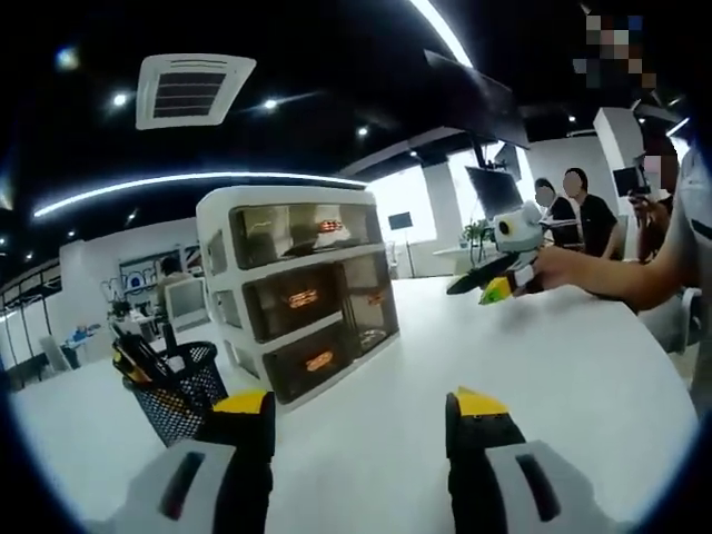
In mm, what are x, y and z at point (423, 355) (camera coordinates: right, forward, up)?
(80, 283, -96)

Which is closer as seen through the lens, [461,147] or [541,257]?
[541,257]

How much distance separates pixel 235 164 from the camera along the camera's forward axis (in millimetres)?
3079

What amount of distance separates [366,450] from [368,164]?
4.88 meters

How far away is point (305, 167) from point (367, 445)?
4.74 m

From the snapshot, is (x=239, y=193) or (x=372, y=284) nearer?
(x=239, y=193)

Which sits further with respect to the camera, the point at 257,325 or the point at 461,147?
the point at 461,147

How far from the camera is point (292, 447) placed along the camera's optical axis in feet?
0.50

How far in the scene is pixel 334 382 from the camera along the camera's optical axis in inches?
10.07

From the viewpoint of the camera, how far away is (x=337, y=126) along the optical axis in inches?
118.07

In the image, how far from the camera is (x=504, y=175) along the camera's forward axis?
32.77 inches

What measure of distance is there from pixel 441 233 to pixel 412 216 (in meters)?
0.72

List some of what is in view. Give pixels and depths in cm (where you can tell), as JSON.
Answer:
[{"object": "white desk", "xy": [534, 367], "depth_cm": 18.0}, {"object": "black mesh pen cup", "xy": [178, 392]}]

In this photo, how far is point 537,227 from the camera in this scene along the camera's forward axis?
0.28 m

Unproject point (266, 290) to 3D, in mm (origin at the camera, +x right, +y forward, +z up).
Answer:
(-89, 208, -10)

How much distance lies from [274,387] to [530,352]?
0.28m

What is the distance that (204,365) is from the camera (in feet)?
0.42

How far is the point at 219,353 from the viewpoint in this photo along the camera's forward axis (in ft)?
1.39
